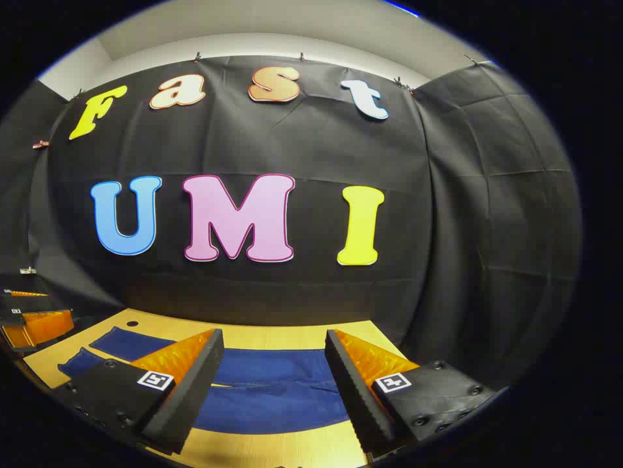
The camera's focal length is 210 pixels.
the surface at 317,257 compared to the jeans @ 271,390, nearer: jeans @ 271,390
estimated depth of the surface at 429,171 (centimetres): 79.7
measured distance the jeans @ 271,390 to the surface at 122,332 (centimetres): 56.8
